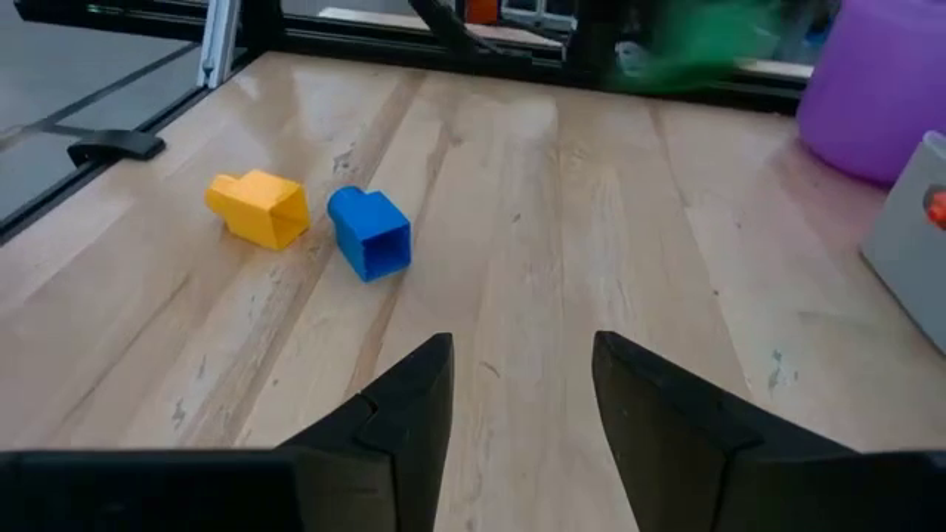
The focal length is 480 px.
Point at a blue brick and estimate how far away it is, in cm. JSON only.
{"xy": [373, 226], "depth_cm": 26.3}
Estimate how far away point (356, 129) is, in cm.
40.9
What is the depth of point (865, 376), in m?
0.253
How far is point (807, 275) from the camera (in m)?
0.312
